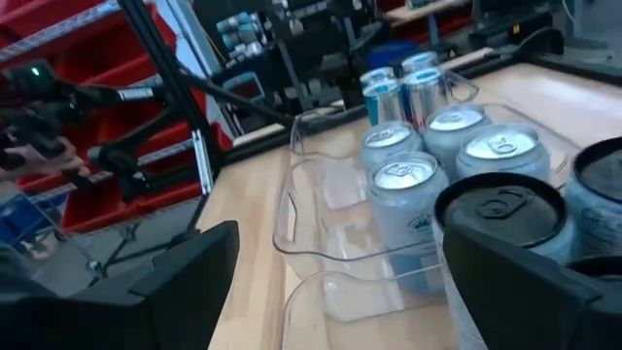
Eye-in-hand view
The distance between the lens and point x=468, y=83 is six hundred seventy-nine millimetres.
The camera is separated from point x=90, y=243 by two thousand nine hundred eighteen millimetres.
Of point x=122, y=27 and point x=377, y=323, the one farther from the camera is point x=122, y=27.
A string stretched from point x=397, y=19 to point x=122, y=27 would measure two thousand one hundred forty-three millimetres.
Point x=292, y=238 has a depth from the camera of four hundred thirty-nine millimetres.
